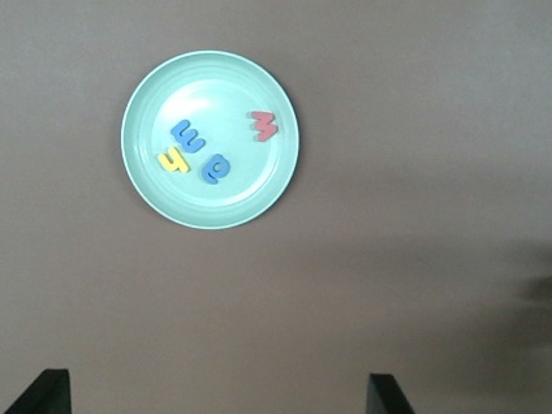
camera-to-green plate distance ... 566 mm.
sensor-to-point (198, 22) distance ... 562 mm.
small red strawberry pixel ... Not in view.
